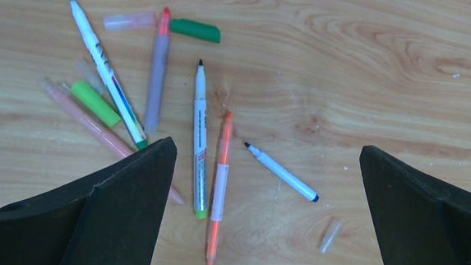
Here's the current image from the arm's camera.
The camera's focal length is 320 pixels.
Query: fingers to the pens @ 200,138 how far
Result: 13.3 cm
